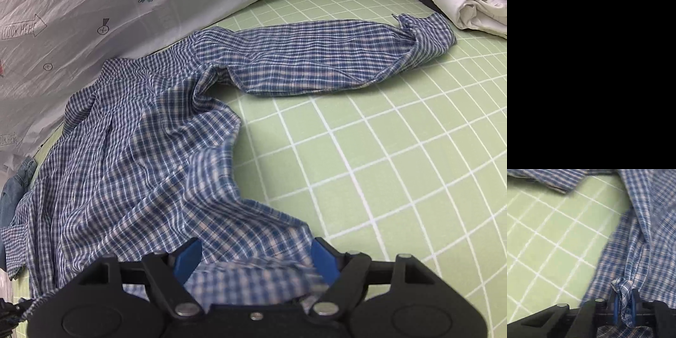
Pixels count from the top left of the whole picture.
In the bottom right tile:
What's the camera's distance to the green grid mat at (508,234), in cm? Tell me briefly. Measured from the camera, the green grid mat at (508,234) is 24.1 centimetres away.
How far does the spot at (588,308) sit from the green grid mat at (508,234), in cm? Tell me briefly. distance from the green grid mat at (508,234) to the spot at (588,308) is roughly 20.0 centimetres
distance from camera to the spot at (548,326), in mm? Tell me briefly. Seen from the camera, the spot at (548,326) lies at a depth of 75 millimetres.
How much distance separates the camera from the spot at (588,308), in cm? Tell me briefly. Looking through the camera, the spot at (588,308) is about 9.5 centimetres away.
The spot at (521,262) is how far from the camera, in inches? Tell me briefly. The camera sees the spot at (521,262) at a depth of 8.9 inches.
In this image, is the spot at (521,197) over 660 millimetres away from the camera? no
